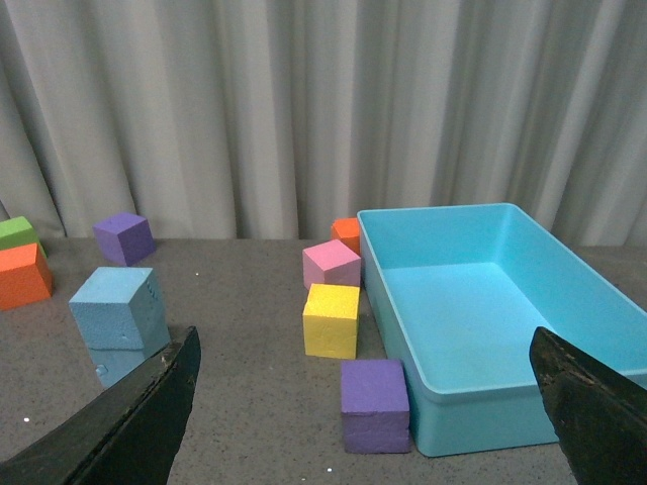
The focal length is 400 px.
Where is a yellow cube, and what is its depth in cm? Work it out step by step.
Position in the image: (331, 312)
Endpoints: (328, 357), (333, 285)
Size in pixels = √((333 - 328)² + (357 - 285)²) = 72 px
Real size ≈ 8.2 cm
Depth = focal length · real size / size in pixels = 400 · 8.2 / 72 = 45.6 cm
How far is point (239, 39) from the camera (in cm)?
57.8
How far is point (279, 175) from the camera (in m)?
0.665
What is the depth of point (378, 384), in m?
0.358
